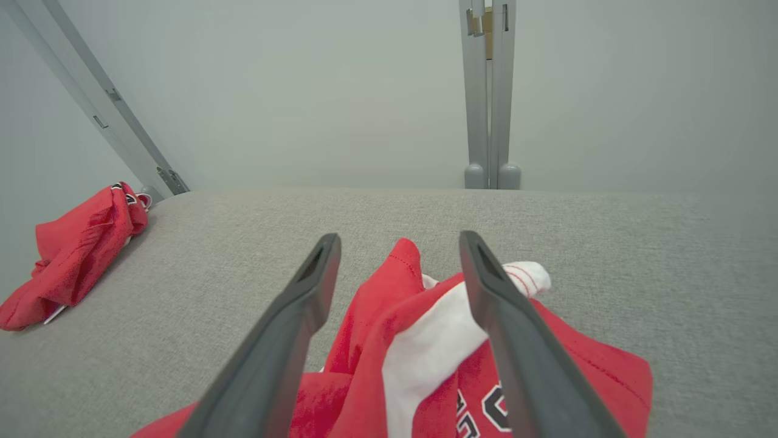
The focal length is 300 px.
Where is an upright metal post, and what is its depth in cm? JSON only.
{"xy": [489, 91], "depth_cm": 50.7}
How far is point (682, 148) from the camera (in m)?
0.455
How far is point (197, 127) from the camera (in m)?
0.815
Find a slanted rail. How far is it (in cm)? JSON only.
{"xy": [92, 103], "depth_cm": 77.1}
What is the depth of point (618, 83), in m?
0.433
